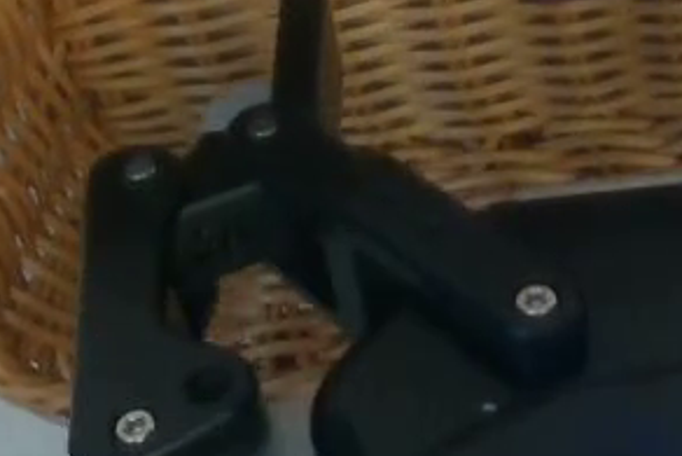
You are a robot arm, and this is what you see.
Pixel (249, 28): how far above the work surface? It's 1.7 centimeters up.
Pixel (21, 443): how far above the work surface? Its height is 0.0 centimeters.
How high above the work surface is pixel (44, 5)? Its height is 1.6 centimeters.
